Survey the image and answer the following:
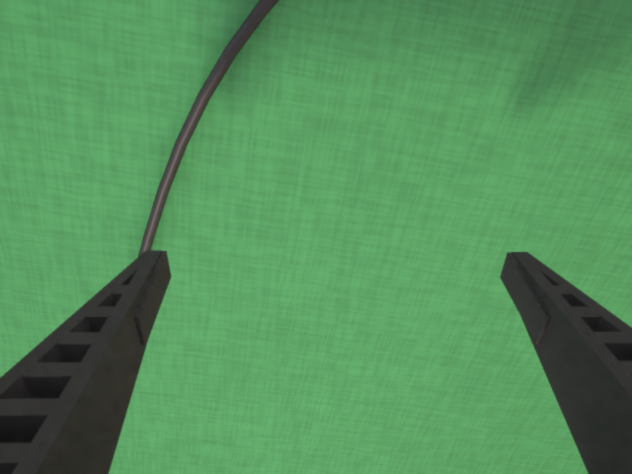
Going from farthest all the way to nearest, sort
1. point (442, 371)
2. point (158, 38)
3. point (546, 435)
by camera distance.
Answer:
point (546, 435) → point (442, 371) → point (158, 38)

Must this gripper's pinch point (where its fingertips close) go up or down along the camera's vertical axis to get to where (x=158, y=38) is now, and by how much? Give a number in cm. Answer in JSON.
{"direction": "up", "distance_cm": 7.6}

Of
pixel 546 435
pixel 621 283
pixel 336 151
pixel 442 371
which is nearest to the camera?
pixel 336 151

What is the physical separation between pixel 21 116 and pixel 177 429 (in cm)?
18.0

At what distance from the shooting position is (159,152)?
186mm

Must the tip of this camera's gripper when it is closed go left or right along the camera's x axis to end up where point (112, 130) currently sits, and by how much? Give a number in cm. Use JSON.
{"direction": "left", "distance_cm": 8.3}

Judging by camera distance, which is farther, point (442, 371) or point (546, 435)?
point (546, 435)

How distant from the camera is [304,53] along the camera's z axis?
0.167 meters

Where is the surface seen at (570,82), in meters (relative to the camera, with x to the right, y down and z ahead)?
(0.091, -0.055, 0.173)

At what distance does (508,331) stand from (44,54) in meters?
0.226

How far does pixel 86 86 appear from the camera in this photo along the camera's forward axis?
173 millimetres

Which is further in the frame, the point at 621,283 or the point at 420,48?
the point at 621,283

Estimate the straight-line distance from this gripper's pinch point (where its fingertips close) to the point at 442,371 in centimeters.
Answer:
13.9

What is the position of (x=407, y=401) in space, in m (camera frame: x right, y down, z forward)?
(0.049, 0.088, 0.259)

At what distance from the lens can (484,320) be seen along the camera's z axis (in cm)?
23.0

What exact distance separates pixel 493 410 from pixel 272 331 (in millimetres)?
131

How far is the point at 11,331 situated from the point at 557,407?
283 millimetres

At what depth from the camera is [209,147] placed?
7.28 inches

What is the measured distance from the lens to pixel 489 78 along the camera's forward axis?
0.564 ft

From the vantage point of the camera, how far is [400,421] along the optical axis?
0.876 ft

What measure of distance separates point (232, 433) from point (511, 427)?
15.6 cm

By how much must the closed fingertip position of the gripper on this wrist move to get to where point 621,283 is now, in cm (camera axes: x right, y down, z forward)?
(13.3, 1.4, 8.2)

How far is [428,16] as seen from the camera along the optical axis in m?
0.161

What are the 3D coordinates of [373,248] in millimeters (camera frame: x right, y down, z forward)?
(25, 5, 209)

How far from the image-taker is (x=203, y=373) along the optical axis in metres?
0.247

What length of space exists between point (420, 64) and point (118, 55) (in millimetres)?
105
